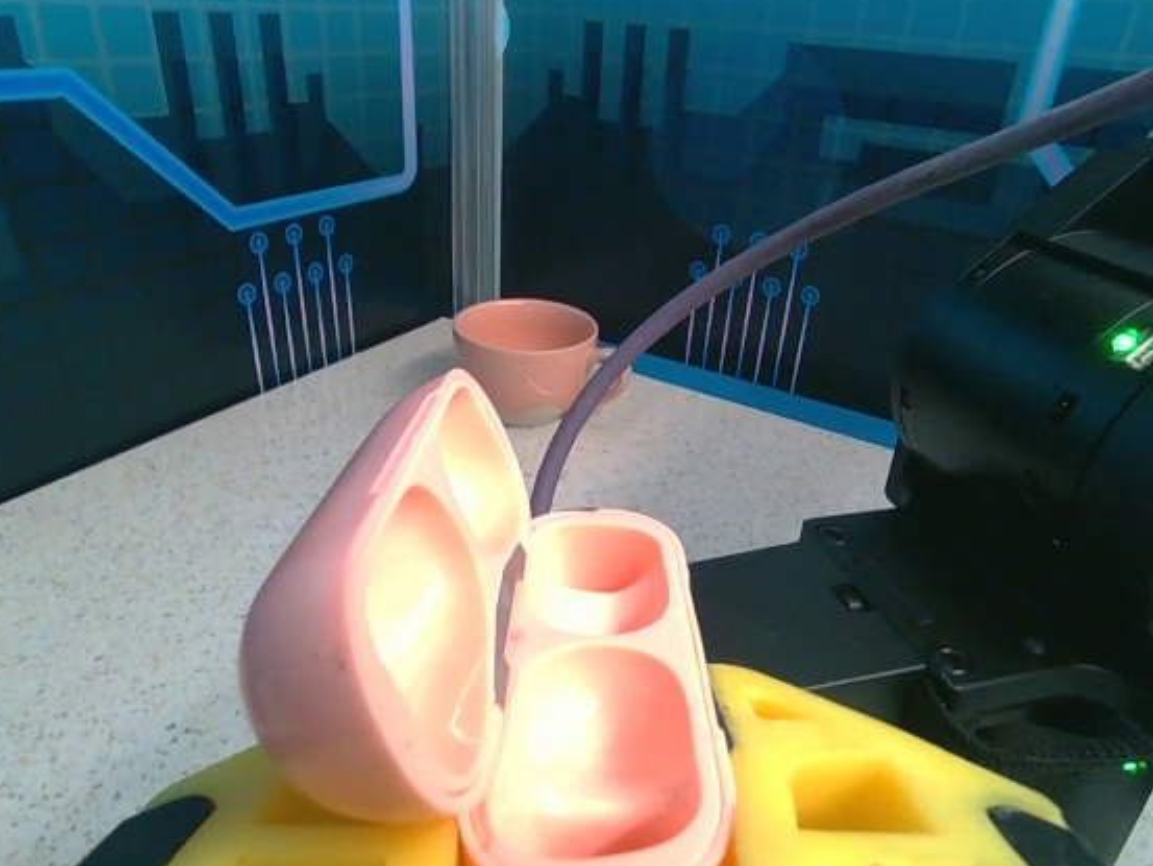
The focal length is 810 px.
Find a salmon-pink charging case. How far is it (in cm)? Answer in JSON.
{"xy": [589, 789], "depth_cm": 6.5}
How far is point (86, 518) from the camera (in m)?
0.526
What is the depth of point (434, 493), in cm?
7.7
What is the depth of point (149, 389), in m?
0.615
